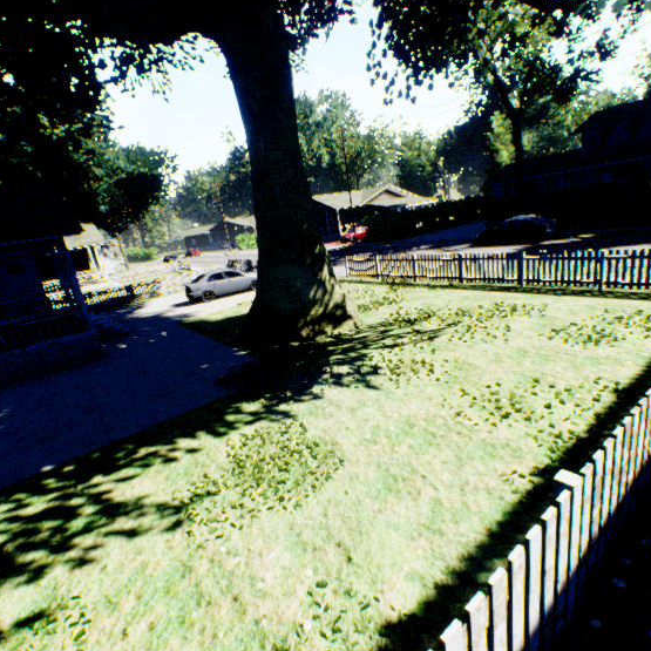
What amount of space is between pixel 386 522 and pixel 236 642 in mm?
2024

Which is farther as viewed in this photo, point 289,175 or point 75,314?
point 75,314

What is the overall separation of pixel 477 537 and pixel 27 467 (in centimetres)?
795

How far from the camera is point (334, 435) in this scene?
6571mm

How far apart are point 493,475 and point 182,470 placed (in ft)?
15.8

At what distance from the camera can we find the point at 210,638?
3.52 metres

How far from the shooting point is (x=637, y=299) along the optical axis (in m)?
11.1

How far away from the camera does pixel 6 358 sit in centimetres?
1199

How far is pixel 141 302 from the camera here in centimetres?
2615

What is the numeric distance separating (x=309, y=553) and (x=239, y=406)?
14.3 feet

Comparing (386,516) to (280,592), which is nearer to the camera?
(280,592)

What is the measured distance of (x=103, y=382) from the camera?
11009mm

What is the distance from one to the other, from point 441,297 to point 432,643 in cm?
1270

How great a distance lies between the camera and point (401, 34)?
42.3ft

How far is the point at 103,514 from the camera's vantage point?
17.8 ft

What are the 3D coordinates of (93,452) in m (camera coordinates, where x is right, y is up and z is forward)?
(-4.57, -2.49, 7.21)

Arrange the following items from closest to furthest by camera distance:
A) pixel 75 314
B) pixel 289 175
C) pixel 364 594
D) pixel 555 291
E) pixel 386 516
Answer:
pixel 364 594 → pixel 386 516 → pixel 289 175 → pixel 555 291 → pixel 75 314

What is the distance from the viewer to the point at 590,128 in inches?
1571

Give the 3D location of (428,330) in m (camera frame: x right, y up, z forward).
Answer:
(3.06, -0.15, 11.27)

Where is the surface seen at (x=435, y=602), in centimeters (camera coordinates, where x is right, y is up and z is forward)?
(106, -266, 358)

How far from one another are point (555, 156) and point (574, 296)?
44886mm

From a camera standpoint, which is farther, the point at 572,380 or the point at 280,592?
the point at 572,380

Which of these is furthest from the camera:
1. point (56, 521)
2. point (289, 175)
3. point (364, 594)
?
point (289, 175)
